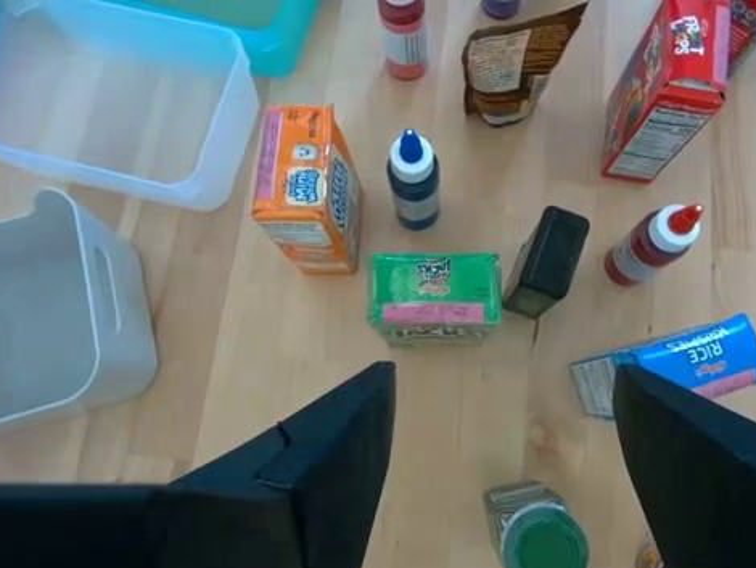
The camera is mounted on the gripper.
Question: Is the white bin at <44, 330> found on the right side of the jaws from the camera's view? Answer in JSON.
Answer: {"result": false}

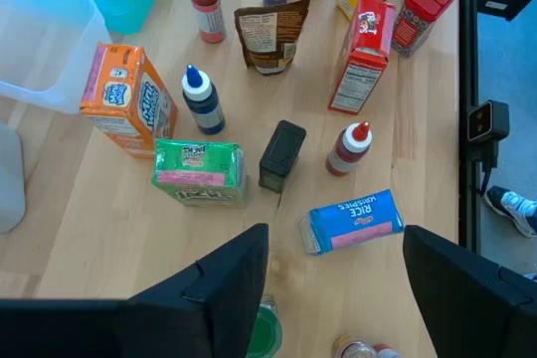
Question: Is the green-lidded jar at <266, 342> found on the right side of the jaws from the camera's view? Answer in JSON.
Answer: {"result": false}

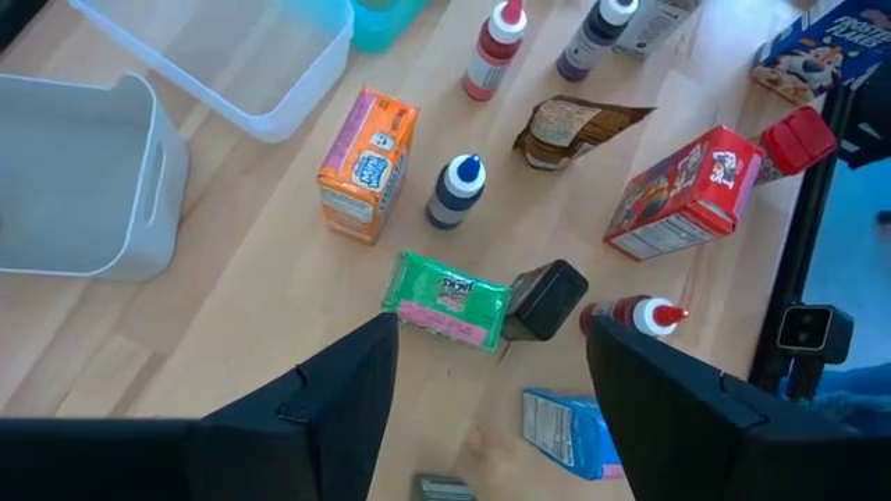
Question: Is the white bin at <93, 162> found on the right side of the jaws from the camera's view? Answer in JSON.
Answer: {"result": false}

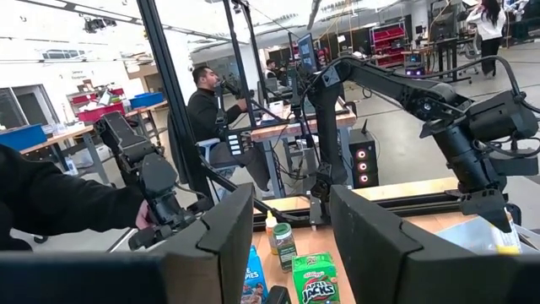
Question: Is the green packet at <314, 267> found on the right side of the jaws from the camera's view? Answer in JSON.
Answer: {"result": true}

